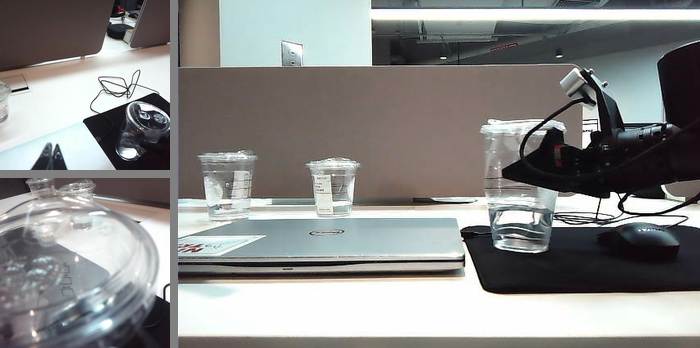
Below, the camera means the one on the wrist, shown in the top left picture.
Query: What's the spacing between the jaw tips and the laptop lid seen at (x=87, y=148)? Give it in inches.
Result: 14.0 inches
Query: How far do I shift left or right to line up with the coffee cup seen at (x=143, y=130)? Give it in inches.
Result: right: 6.3 inches
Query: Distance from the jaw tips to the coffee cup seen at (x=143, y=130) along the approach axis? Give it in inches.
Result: 7.0 inches
